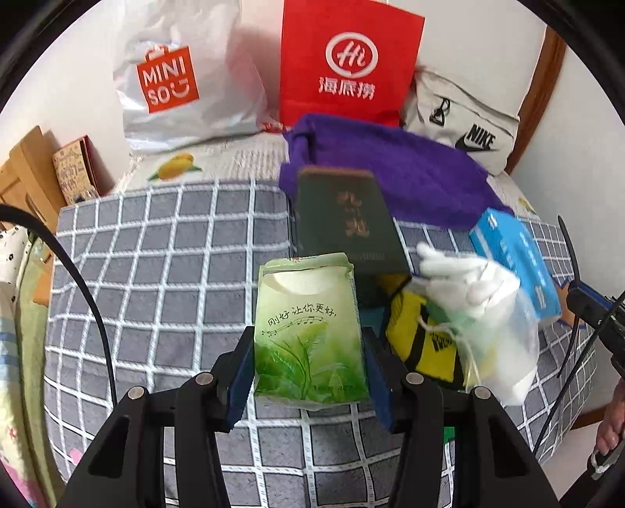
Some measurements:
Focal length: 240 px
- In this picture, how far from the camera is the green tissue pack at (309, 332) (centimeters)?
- 10.5 cm
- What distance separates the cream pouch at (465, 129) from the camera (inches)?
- 13.4 in
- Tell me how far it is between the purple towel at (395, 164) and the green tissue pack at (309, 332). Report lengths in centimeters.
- 33.7 cm
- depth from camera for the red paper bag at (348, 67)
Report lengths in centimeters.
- 28.2 cm
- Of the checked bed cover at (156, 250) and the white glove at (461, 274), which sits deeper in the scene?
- The checked bed cover
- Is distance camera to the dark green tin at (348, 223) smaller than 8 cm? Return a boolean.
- False
